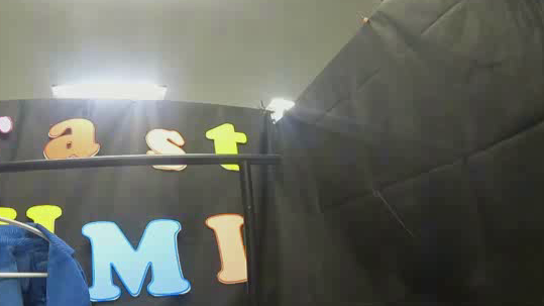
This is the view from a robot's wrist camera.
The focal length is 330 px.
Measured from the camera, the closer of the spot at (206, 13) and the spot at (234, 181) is the spot at (234, 181).
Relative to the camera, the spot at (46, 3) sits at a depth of 5.5 ft.
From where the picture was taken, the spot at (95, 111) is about 4.3 ft away.
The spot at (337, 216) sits 3.4 ft from the camera.
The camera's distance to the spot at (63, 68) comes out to 8.0 ft.
